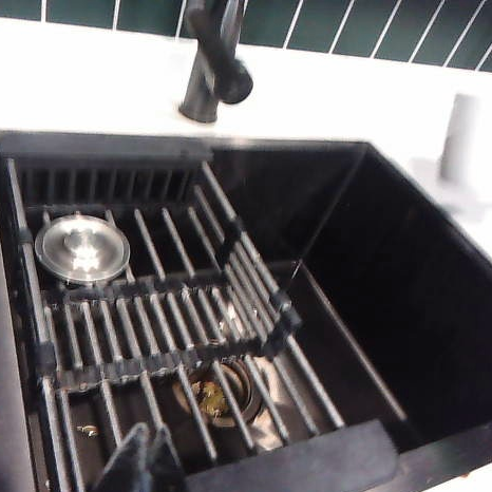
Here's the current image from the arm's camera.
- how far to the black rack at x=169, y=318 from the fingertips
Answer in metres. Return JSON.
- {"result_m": 0.350}
